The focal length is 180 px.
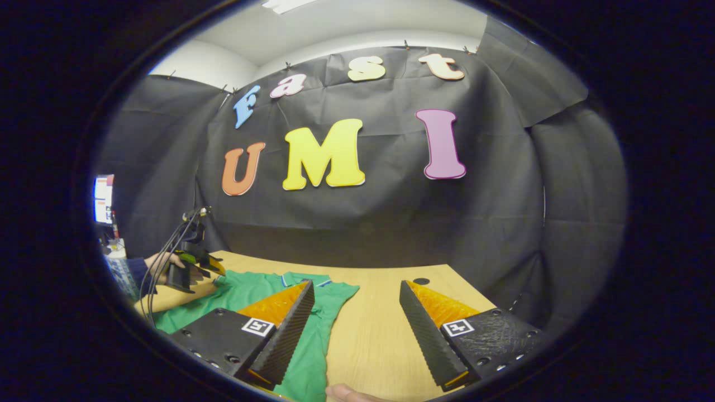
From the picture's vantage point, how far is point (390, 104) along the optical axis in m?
0.618

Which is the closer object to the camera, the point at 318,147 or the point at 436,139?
the point at 436,139

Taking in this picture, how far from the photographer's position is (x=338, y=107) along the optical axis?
0.667 m

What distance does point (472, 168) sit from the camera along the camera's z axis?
1.735 ft

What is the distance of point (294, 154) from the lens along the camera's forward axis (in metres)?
0.688

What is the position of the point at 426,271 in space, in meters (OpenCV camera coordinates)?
(0.242, 0.267, 0.570)

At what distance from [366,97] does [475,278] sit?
0.960 meters

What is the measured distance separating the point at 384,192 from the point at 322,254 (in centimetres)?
36.0

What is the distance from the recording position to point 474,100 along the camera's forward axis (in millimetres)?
506

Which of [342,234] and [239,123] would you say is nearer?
[342,234]

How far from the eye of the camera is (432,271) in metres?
0.564

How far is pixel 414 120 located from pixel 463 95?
293mm

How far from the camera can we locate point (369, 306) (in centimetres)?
37.9

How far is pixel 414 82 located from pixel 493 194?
637 millimetres

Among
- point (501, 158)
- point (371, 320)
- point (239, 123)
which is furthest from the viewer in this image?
point (239, 123)

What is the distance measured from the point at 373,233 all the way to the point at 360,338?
1.364 feet

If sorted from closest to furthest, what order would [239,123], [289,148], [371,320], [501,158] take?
[371,320]
[501,158]
[289,148]
[239,123]

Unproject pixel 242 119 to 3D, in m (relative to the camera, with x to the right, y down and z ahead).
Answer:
(-0.726, -0.608, 0.801)

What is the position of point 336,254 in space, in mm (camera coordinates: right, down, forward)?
(-87, 211, 662)

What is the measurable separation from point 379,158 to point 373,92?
1.265ft

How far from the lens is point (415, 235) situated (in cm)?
60.6

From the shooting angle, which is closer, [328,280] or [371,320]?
[371,320]

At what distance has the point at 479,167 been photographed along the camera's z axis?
522 mm
